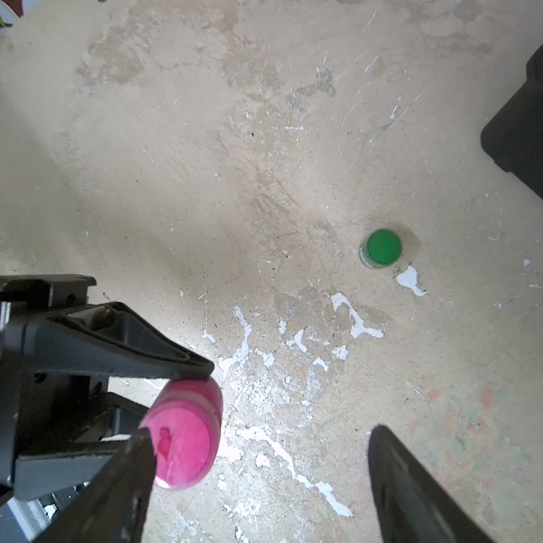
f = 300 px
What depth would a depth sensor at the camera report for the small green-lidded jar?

11.1in

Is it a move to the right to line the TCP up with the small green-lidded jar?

yes

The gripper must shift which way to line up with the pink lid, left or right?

left

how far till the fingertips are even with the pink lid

0.9in

